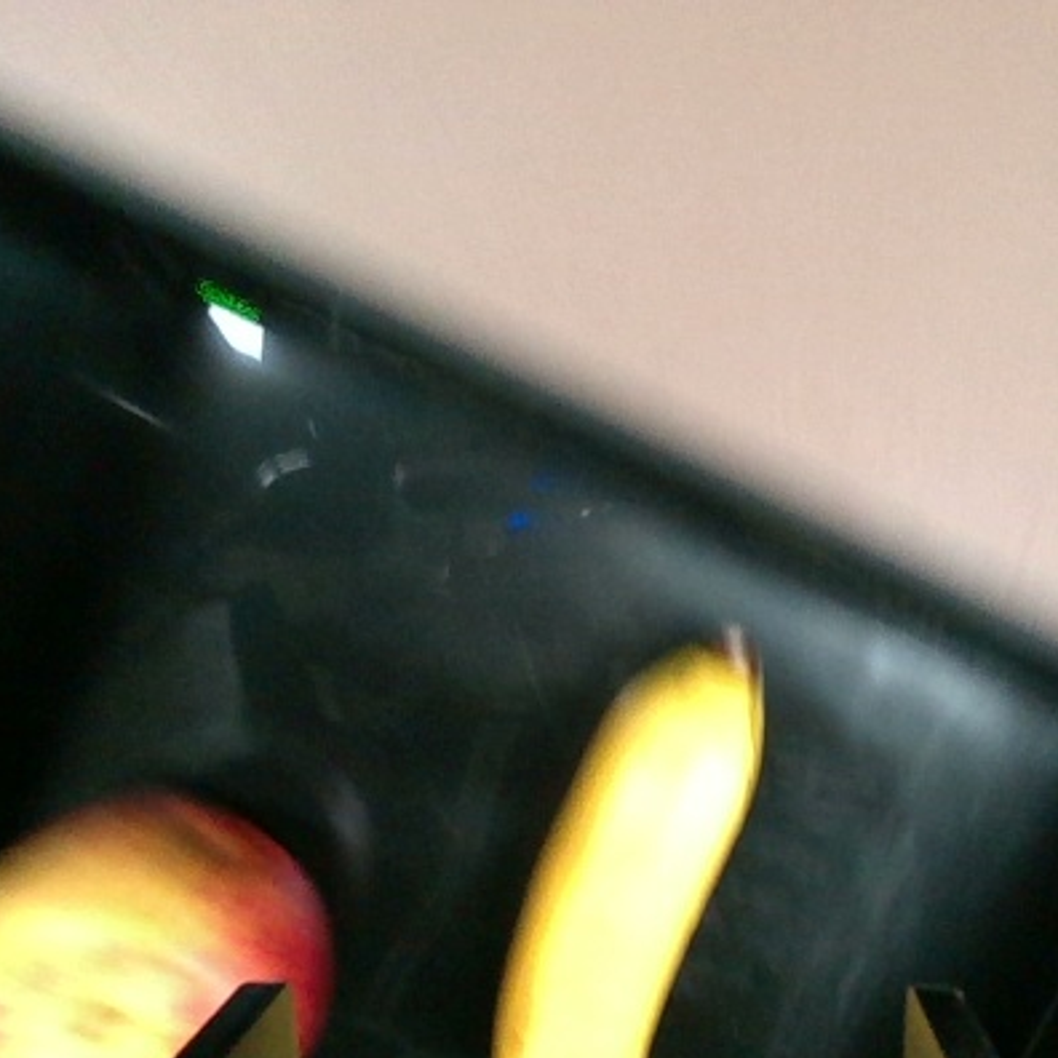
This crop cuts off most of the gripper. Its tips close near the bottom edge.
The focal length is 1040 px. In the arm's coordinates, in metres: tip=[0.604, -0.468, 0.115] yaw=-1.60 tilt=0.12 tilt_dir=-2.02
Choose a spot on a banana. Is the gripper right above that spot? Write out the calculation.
Banana: pixel (607, 989)
Spot straight below the gripper: (585, 888)
Gap right in the image ≈ 0.004 m
Gap up in the image ≈ -0.024 m
Image right, in the arm's axes = (cos(yaw), sin(yaw)) = (cos(-1.60), sin(-1.60)) = (-0.029, -1.000)
Image up, in the arm's axes = (-sin(yaw), cos(yaw)) = (1.000, -0.029)
Move = gap right * image right + gap up * image up = 0.004 * (-0.029, -1.000) + (-0.024) * (1.000, -0.029) = (-0.024, -0.003) m
Goal = tip + move = (0.604, -0.468) + (-0.024, -0.003) = (0.580, -0.471) m
Length of the move = sqrt((-0.024)^2 + (-0.003)^2) = 0.024 m
Lined up (within 0.02 m)? 0.024 >= 0.02, so no
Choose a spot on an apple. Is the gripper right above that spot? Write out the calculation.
Apple: pixel (108, 963)
Spot straight below the gripper: (585, 888)
Gap right in the image ≈ -0.096 m
Gap up in the image ≈ -0.003 m
Image right, in the arm's axes = (cos(yaw), sin(yaw)) = (cos(-1.60), sin(-1.60)) = (-0.029, -1.000)
Image up, in the arm's axes = (-sin(yaw), cos(yaw)) = (1.000, -0.029)
Move = gap right * image right + gap up * image up = -0.096 * (-0.029, -1.000) + (-0.003) * (1.000, -0.029) = (0.000, 0.096) m
Goal = tip + move = (0.604, -0.468) + (0.000, 0.096) = (0.604, -0.372) m
Length of the move = sqrt(0.000^2 + 0.096^2) = 0.096 m
Lined up (within 0.02 m)? 0.096 >= 0.02, so no
